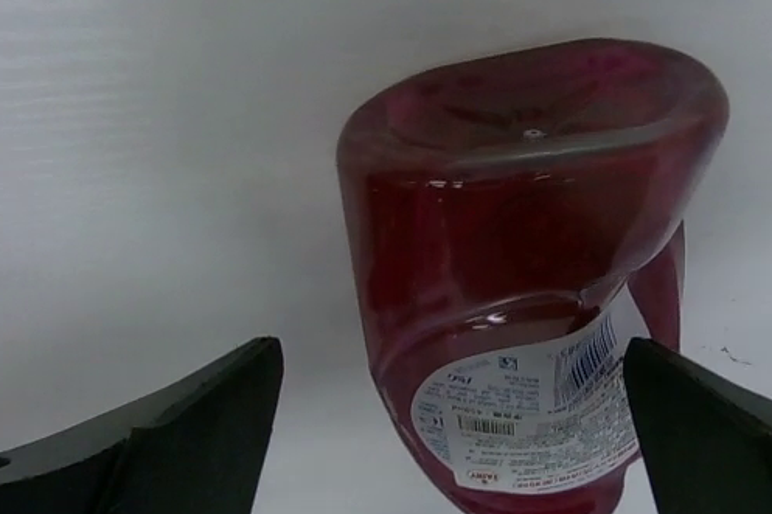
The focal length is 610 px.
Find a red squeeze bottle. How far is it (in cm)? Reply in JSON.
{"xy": [518, 185], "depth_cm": 10.8}
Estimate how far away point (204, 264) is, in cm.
16.3
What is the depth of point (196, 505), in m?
0.102
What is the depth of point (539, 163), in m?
0.108
